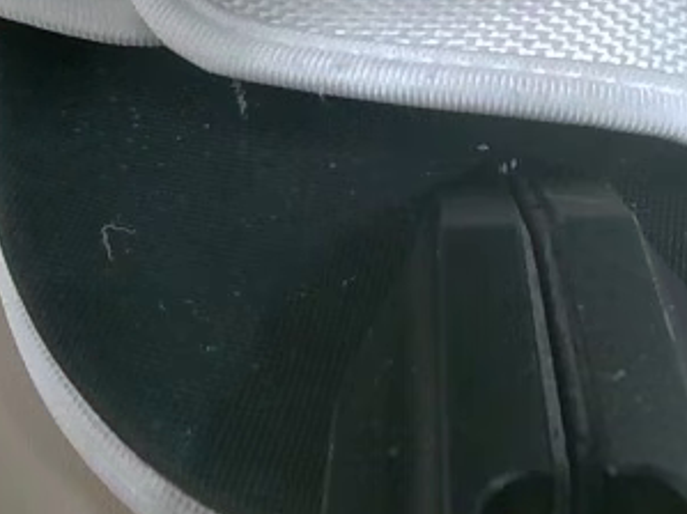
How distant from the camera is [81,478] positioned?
100 mm

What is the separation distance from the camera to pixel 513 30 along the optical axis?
93mm

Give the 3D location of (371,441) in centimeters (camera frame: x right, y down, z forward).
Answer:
(0.2, 1.2, 6.3)

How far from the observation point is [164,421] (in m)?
0.10

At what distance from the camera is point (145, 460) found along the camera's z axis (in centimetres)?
9.8

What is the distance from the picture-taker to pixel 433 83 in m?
0.09

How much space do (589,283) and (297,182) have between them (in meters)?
0.04

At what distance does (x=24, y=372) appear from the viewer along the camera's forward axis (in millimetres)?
106

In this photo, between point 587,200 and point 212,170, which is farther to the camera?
point 212,170

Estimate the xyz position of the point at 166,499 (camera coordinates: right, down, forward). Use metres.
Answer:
(-0.018, 0.024, 0.098)

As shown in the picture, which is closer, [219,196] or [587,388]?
[587,388]

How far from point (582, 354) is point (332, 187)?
0.150ft

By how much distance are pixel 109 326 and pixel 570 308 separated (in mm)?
56

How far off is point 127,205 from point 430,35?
40mm

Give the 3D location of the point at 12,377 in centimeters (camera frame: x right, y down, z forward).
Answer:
(-3.7, 1.3, 10.6)

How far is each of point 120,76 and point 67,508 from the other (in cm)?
4.9

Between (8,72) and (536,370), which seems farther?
(8,72)

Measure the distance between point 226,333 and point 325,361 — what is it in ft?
0.04

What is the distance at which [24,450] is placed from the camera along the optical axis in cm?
10.2

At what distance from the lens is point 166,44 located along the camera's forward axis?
0.337 feet

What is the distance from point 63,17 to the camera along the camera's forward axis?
10.9 cm
